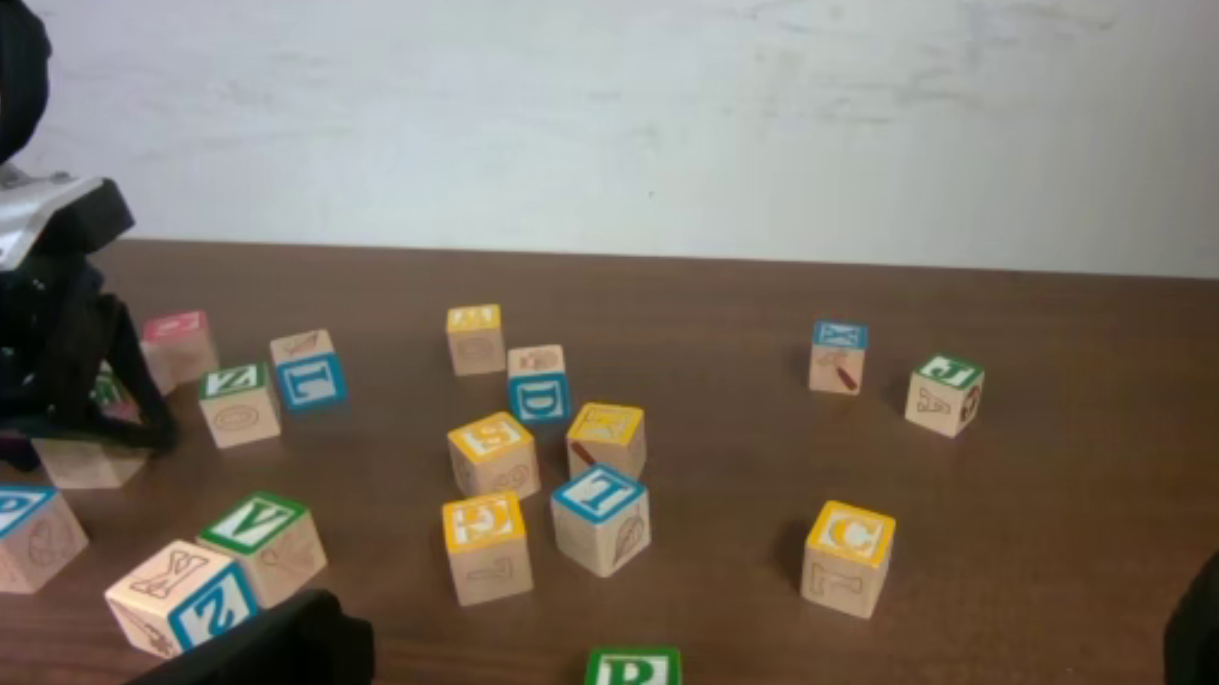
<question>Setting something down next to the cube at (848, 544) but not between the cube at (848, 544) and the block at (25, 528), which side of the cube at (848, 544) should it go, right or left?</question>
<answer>Right</answer>
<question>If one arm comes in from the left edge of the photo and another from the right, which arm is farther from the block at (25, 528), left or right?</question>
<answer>Right</answer>
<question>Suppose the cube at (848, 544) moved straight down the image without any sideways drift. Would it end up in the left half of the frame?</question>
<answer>No</answer>
